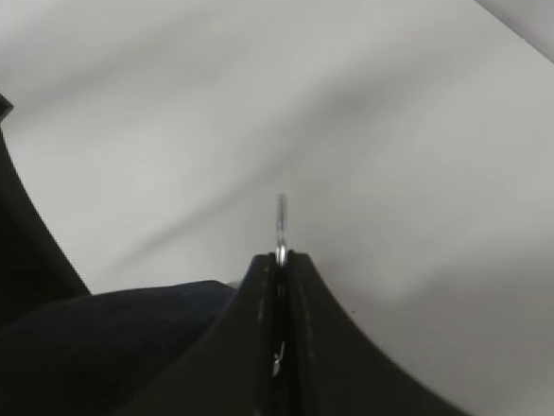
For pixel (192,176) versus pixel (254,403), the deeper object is pixel (192,176).
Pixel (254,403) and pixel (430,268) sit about 8.3 in from each other.
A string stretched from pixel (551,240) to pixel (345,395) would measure 9.1 in.
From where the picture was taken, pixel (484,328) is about 9.3 in away.
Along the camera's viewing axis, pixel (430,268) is 10.0 in out.
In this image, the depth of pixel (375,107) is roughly 12.3 in.
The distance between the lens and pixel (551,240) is 9.8 in.
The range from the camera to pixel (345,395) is 2.5 in.
